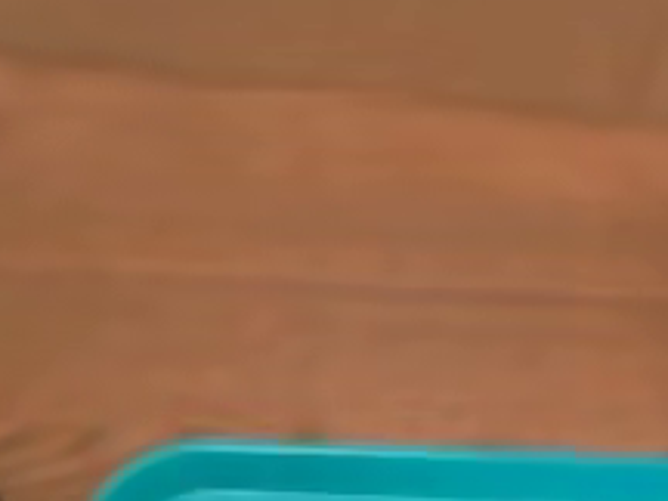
Question: How far does the camera sit from the point at <202, 483> (inches)?
Answer: From where the picture was taken, the point at <202, 483> is about 15.2 in away.

Question: Depth to the point at <103, 180>, please. (in inches)
Answer: Relative to the camera, the point at <103, 180> sits at a depth of 20.5 in.

Question: Let me know the depth of the point at <397, 174>. (in inches)
Answer: The camera is separated from the point at <397, 174> by 22.1 in.

Question: From where this photo was taken, how far away is the point at <449, 236> (inches)?
Answer: The distance between the camera and the point at <449, 236> comes out to 20.8 in.

Question: Guess how far the point at <610, 279> is from the lens. (in inches)
Answer: Relative to the camera, the point at <610, 279> sits at a depth of 20.6 in.

Question: The point at <610, 279> to the point at <629, 187>, how far (inches)?
Answer: The straight-line distance between the point at <610, 279> and the point at <629, 187> is 3.4 in.

Question: Determine whether the point at <487, 10> is positioned at a distance of less than 43 in from the camera. Write 1 for yes and 0 for no.
Answer: 1

Question: Find out if the point at <629, 187> is farther than 10 in from the camera
Write 1 for yes and 0 for no.
Answer: 1

